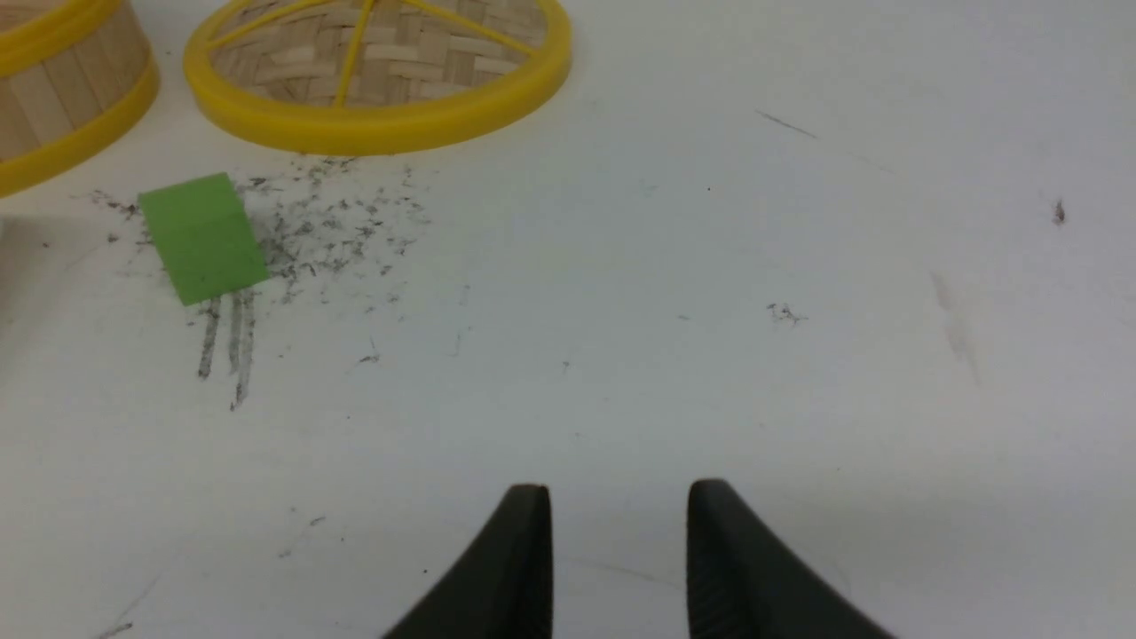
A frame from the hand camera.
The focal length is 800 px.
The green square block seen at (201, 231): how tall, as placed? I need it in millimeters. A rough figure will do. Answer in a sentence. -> The green square block seen at (201, 231) rises 36 mm from the tabletop.
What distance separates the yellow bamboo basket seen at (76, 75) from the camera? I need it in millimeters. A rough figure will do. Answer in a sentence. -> Measured from the camera, the yellow bamboo basket seen at (76, 75) is 398 mm away.
